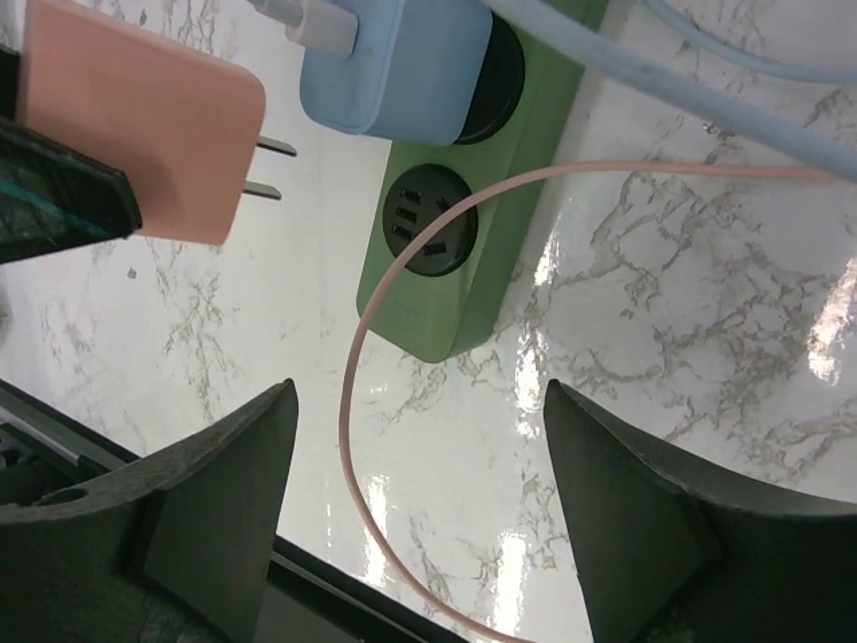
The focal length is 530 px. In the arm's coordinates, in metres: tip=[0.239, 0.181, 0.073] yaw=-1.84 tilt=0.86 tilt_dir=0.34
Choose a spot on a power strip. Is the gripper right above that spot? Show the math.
Power strip: at (438, 311)
Going straight down, the gripper lands at: (512, 349)
Error right in the image ≈ -0.014 m
Error up in the image ≈ 0.018 m
Image right, in the arm's axes = (cos(yaw), sin(yaw)) = (cos(-1.84), sin(-1.84)) = (-0.266, -0.964)
Image up, in the arm's axes = (-sin(yaw), cos(yaw)) = (0.964, -0.266)
Move = error right × image right + error up × image up = -0.014 × (-0.266, -0.964) + 0.018 × (0.964, -0.266) = (0.021, 0.009) m
Goal = tip + move = (0.239, 0.181) + (0.021, 0.009) = (0.260, 0.190) m
Distance to move = √(0.021² + 0.009²) = 0.023 m
Lined up (within 0.02 m)? 0.023 ≥ 0.02, so no
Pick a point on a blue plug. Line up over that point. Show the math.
Blue plug: at (406, 81)
Going straight down, the gripper lands at: (512, 349)
Error right in the image ≈ 0.002 m
Error up in the image ≈ 0.082 m
Image right, in the arm's axes = (cos(yaw), sin(yaw)) = (cos(-1.84), sin(-1.84)) = (-0.266, -0.964)
Image up, in the arm's axes = (-sin(yaw), cos(yaw)) = (0.964, -0.266)
Move = error right × image right + error up × image up = 0.002 × (-0.266, -0.964) + 0.082 × (0.964, -0.266) = (0.079, -0.024) m
Goal = tip + move = (0.239, 0.181) + (0.079, -0.024) = (0.318, 0.157) m
Distance to move = √(0.079² + (-0.024)²) = 0.083 m
Already lined up (within 0.02 m)? 0.083 ≥ 0.02, so no
